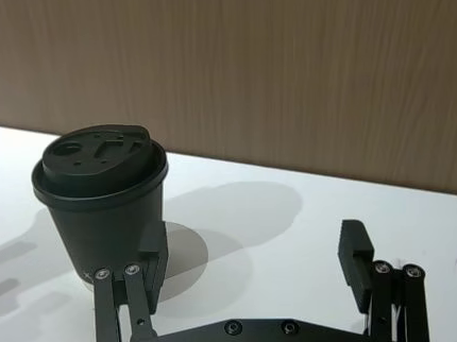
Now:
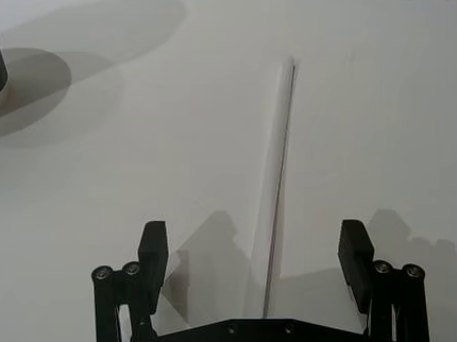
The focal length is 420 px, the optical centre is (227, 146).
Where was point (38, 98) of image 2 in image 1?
[181, 271]
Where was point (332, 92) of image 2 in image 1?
[437, 298]
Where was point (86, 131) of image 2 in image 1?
[220, 308]
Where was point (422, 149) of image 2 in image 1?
out of view
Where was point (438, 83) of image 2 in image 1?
out of view
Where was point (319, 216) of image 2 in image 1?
out of view
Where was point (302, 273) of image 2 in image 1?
out of view
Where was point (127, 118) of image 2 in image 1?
[253, 301]
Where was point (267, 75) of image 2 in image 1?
hidden
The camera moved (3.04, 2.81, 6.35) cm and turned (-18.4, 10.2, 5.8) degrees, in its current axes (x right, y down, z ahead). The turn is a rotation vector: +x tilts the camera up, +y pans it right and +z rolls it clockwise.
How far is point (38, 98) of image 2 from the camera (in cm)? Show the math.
Same point in image 1: (181, 271)
Lens distortion: small
Corrected for the turn = (181, 271) rotated by (18.4, -10.2, -5.8) degrees = (112, 142)
Shift in x = 112 − 38 = 74 px
Pixels from centre = 112 − 227 = -115 px
Depth = (focal length × move right − pixels from centre × move ahead) / shift = (420 × 3.04 − (-115) × 6.35) / 74 = (1276.8 − (-730.25)) / 74 = 2007.05 / 74 = 27.1 cm
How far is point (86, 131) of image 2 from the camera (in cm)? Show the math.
Same point in image 1: (220, 308)
Lens distortion: small
Corrected for the turn = (220, 308) rotated by (18.4, -10.2, -5.8) degrees = (156, 171)
Shift in x = 156 − 86 = 70 px
Pixels from centre = 156 − 227 = -71 px
Depth = (focal length × move right − pixels from centre × move ahead) / shift = (420 × 3.04 − (-71) × 6.35) / 70 = (1276.8 − (-450.85)) / 70 = 1727.65 / 70 = 24.7 cm
